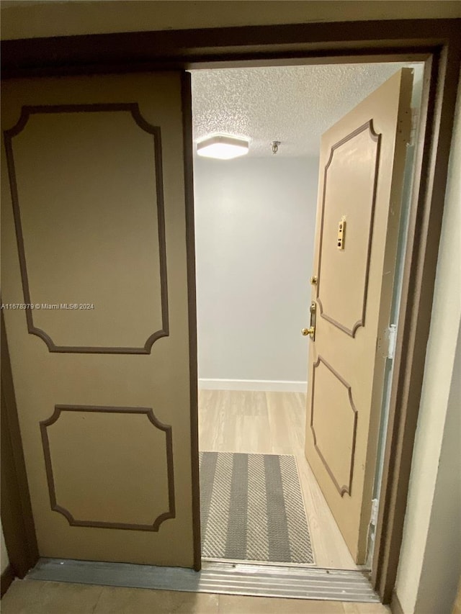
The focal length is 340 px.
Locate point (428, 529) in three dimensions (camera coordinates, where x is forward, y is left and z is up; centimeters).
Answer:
(118, -69, -77)

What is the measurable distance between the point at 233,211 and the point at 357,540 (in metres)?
2.53

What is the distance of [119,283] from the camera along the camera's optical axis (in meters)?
1.32

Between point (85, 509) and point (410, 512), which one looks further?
point (85, 509)

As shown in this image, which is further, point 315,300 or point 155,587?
point 315,300

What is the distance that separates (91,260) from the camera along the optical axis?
1307 mm

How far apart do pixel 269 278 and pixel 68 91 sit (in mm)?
2246

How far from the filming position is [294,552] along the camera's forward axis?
166 cm

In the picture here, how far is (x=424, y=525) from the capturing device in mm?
1198

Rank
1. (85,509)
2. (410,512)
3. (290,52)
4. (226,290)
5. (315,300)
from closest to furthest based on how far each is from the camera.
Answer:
(290,52) < (410,512) < (85,509) < (315,300) < (226,290)

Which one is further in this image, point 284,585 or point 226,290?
point 226,290

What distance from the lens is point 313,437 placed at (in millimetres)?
2156

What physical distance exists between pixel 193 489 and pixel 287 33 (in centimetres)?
172

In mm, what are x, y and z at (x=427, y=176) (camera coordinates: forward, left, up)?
(1123, -653, 432)

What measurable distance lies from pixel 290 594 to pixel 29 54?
229 cm

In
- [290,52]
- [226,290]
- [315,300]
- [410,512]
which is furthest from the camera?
[226,290]

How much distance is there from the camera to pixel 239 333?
330 cm

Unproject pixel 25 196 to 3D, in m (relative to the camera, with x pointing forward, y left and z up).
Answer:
(1.27, 0.77, 0.42)

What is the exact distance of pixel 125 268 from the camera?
1304 millimetres

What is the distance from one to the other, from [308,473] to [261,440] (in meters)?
0.48

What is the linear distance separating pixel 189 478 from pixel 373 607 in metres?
0.93

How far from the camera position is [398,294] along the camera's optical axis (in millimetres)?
1345

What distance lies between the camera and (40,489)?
5.03 ft
